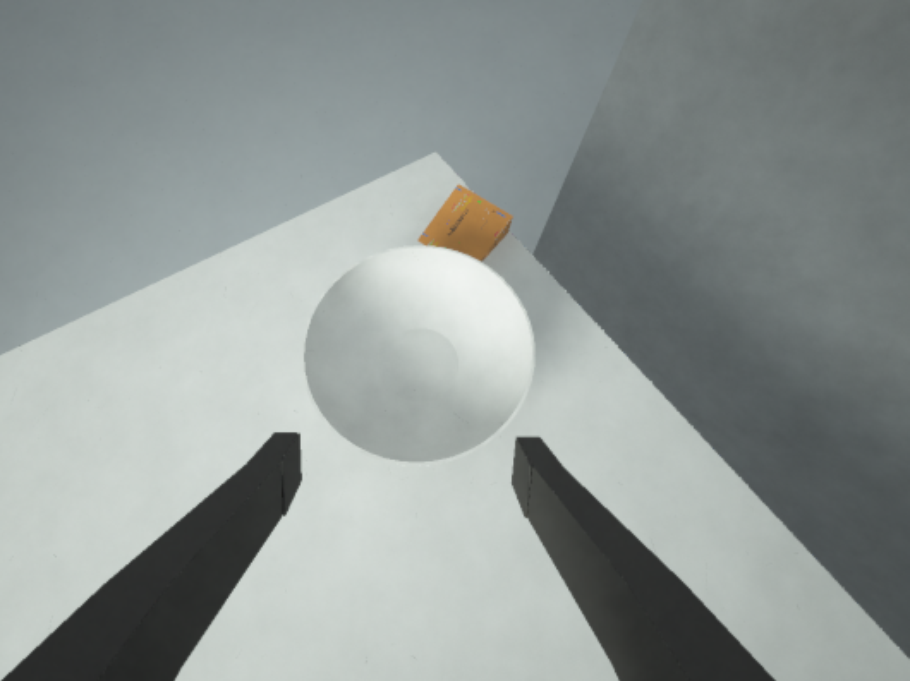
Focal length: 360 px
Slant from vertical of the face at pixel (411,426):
60 deg
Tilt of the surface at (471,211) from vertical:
69 deg
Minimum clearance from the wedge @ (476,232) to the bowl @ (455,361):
1.6 inches
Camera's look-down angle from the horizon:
68 deg
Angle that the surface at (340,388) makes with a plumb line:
49 deg
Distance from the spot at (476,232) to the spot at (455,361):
5.7 inches
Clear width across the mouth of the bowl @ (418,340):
7.2 inches
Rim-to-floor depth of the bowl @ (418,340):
2.4 inches
